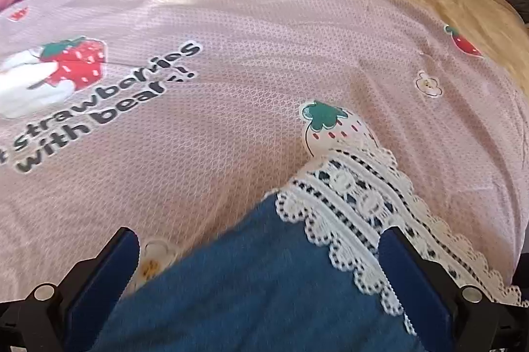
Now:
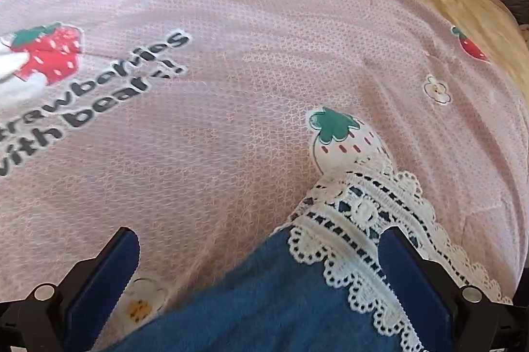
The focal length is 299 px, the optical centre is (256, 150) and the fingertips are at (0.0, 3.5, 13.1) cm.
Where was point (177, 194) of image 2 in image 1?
[187, 175]
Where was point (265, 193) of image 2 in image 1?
[262, 173]
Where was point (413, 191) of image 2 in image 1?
[388, 164]
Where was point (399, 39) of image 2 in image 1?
[393, 41]
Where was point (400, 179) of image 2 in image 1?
[376, 154]
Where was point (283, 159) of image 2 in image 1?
[278, 144]
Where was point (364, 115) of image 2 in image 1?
[354, 107]
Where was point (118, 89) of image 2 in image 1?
[138, 92]
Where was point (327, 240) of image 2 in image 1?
[308, 202]
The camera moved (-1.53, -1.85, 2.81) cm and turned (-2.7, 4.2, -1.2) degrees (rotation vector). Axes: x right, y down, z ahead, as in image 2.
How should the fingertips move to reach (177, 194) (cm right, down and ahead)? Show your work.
In image 1: (187, 175)
Lens distortion: small
With the camera's turn undone = (187, 175) rotated by (2.7, -4.2, 1.2) degrees = (163, 160)
Disparity in y = 160 − 194 = -34 px
Pixels from centre = 160 − 150 = 10 px
Depth = (focal length × move down − pixels from centre × move ahead) ÷ disparity = (299 × (-1.85) − 10 × 2.81) ÷ (-34) = (-553.15 − 28.1) ÷ (-34) = -581.25 ÷ (-34) = 17.1 cm
Right of the camera ≈ -4.7 cm
Down from the camera ≈ 2.6 cm
Offset = (right, down, depth) − fingertips = (-4.7, 2.6, 17.1) − (0.0, 3.5, 13.1) = (-4.7, -0.9, 4.0) cm
Would closing now pinch that exact spot? no
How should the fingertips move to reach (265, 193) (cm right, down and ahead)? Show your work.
In image 1: (262, 173)
Lens distortion: small
With the camera's turn undone = (262, 173) rotated by (2.7, -4.2, 1.2) degrees = (240, 159)
Disparity in y = 159 − 193 = -34 px
Pixels from centre = 159 − 150 = 9 px
Depth = (focal length × move down − pixels from centre × move ahead) ÷ disparity = (299 × (-1.85) − 9 × 2.81) ÷ (-34) = (-553.15 − 25.29) ÷ (-34) = -578.44 ÷ (-34) = 17.0 cm
Right of the camera = (x − centre x) × depth ÷ focal length = (265 − 256) × 17.0 ÷ 299 = 0.5 cm
Down from the camera = (y − centre y) × depth ÷ focal length = (193 − 150) × 17.0 ÷ 299 = 2.4 cm
Offset = (right, down, depth) − fingertips = (0.5, 2.4, 17.0) − (0.0, 3.5, 13.1) = (0.5, -1.1, 3.9) cm
Would closing now pinch that exact spot? no
